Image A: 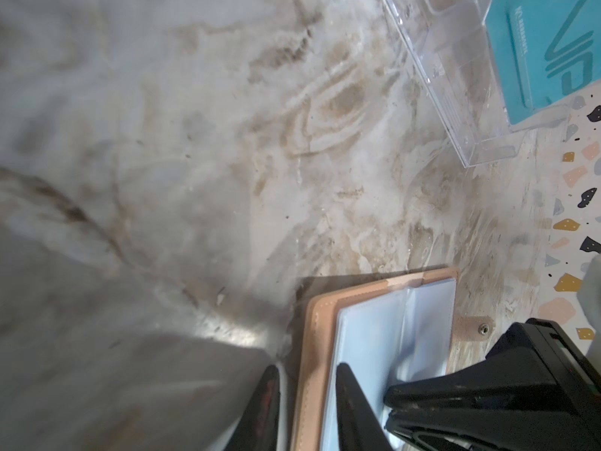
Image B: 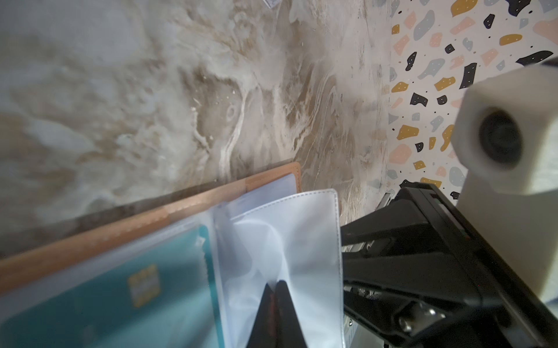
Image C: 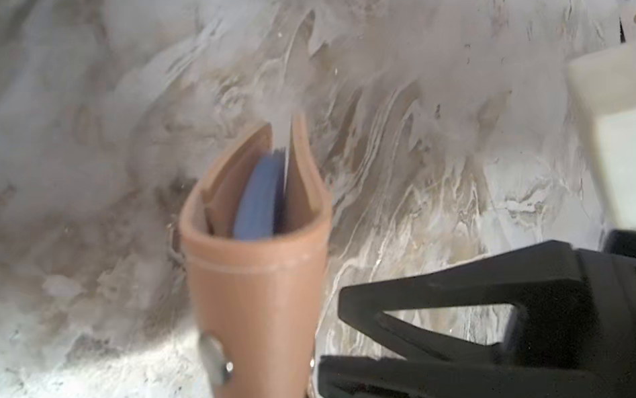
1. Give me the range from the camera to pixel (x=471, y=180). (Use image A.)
20.7 cm
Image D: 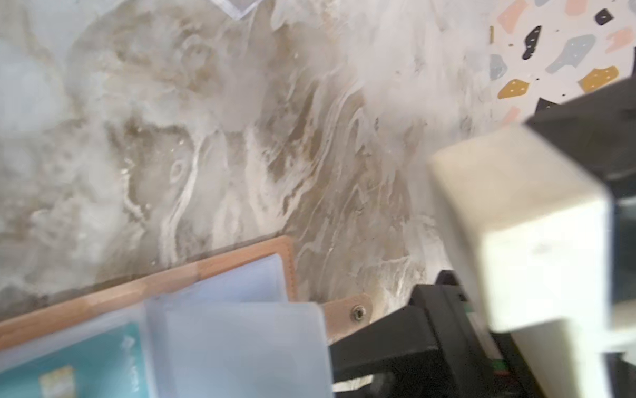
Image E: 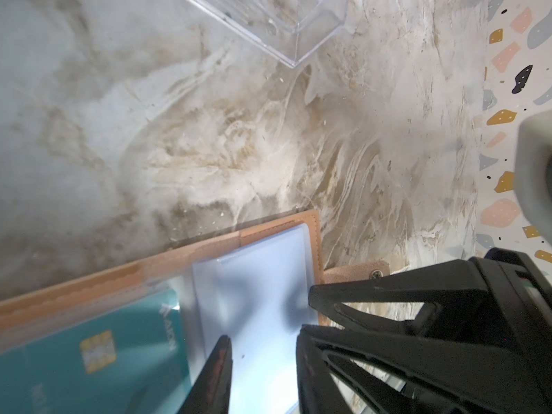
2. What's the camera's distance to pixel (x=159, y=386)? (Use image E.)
8.3 cm
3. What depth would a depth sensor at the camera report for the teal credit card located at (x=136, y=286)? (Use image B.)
6.3 cm
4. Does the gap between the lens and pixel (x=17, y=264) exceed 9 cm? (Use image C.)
yes
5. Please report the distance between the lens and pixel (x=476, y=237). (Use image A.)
23.0 cm
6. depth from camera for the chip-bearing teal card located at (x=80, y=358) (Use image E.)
6.7 cm
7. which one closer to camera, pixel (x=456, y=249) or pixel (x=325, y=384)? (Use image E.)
pixel (x=325, y=384)
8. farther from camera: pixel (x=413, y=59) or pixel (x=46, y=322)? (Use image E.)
pixel (x=413, y=59)
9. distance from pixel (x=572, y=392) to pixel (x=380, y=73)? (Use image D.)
23.4 cm
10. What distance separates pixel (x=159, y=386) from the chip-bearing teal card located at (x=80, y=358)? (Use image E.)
3.0 cm
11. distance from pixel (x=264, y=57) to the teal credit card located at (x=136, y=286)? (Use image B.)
12.6 cm
